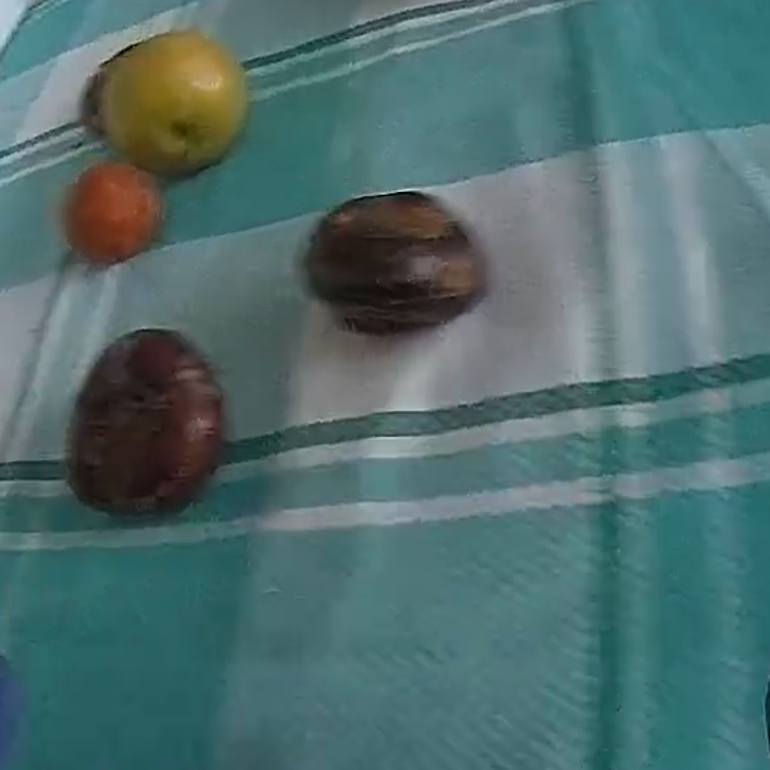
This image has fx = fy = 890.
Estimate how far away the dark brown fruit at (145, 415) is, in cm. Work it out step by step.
Actual size ≈ 4.3 cm
Edge pixels: (145, 330), (145, 514)
Size in pixels = 514 − 330 = 184 px
Depth = focal length × actual size ÷ size in pixels = 890 × 4.3 ÷ 184 = 20.8 cm
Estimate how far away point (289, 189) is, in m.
0.266
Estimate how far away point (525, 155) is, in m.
0.234
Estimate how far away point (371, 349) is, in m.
0.216
